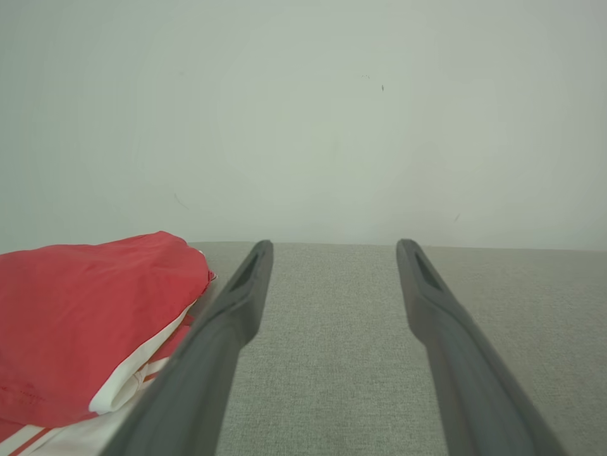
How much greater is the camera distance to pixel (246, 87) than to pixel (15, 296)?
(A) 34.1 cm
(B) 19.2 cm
(A) 34.1 cm
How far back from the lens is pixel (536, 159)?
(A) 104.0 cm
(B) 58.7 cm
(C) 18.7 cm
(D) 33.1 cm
(B) 58.7 cm
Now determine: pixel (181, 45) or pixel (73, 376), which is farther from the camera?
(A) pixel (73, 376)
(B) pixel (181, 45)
(B) pixel (181, 45)
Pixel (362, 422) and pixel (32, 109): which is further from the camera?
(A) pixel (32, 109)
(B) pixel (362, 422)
(A) pixel (32, 109)
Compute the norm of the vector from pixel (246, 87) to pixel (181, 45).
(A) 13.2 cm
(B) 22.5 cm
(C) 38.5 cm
(A) 13.2 cm
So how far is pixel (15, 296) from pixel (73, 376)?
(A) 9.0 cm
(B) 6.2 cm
(A) 9.0 cm
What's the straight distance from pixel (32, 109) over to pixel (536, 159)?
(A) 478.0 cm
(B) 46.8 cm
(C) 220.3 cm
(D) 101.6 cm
(D) 101.6 cm
